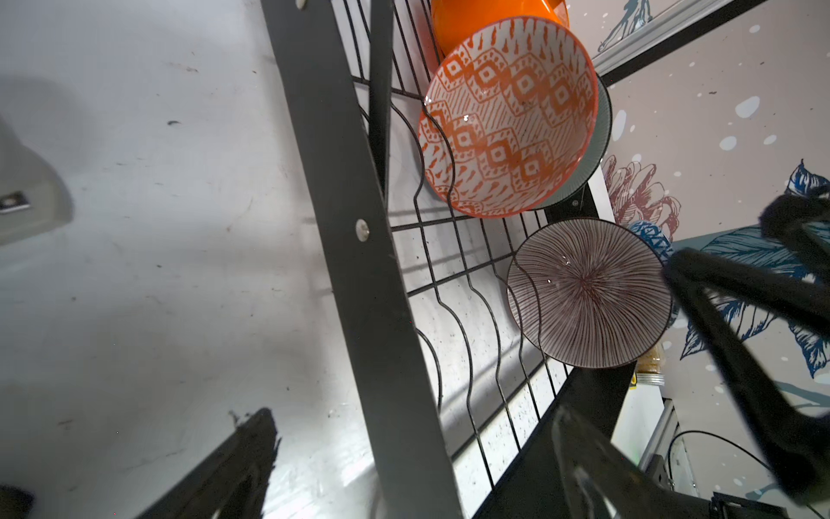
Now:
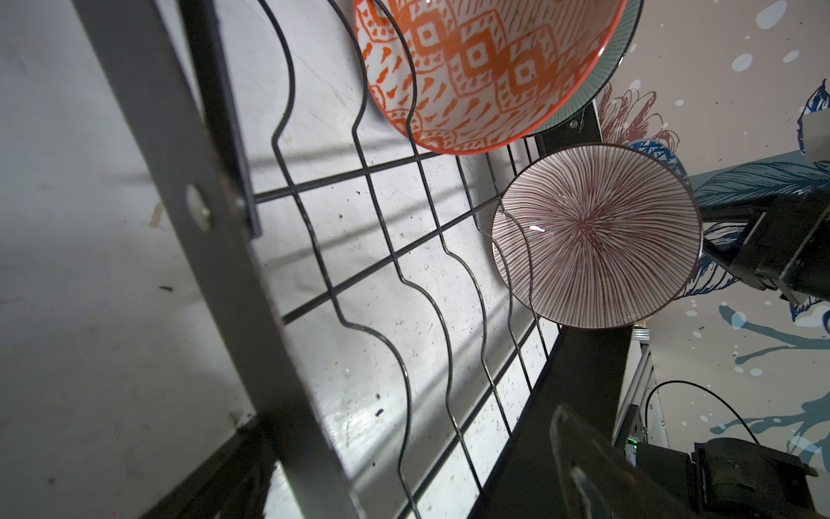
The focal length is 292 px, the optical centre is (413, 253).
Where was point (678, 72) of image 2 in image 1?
[674, 149]
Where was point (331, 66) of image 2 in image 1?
[401, 160]
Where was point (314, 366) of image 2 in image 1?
hidden
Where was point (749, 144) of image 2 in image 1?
[744, 213]
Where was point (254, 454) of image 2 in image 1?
on the gripper
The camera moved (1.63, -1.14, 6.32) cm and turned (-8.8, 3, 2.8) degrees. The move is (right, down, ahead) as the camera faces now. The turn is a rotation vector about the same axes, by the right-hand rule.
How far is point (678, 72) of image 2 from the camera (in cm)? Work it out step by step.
Same point in image 1: (674, 149)
Lens distortion: small, but non-square pixels can throw off triangulation
Depth by eye ~ 53.1 cm
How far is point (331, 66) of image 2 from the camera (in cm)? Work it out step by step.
Same point in image 1: (401, 160)
Lens distortion: small, but non-square pixels can throw off triangulation
Depth by eye ~ 14.5 cm
